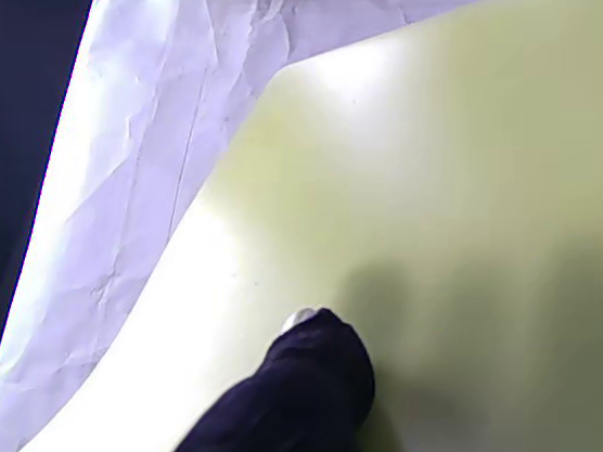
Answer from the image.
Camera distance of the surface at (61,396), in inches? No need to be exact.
I'd say 31 inches.

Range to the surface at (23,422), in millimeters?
The depth is 803 millimeters.

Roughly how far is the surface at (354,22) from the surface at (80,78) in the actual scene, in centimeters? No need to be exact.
Roughly 44 centimeters.

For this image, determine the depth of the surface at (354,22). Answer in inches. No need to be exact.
Looks like 31 inches.

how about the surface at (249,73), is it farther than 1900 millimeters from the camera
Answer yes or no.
no

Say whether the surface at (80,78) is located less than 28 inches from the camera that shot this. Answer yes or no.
no

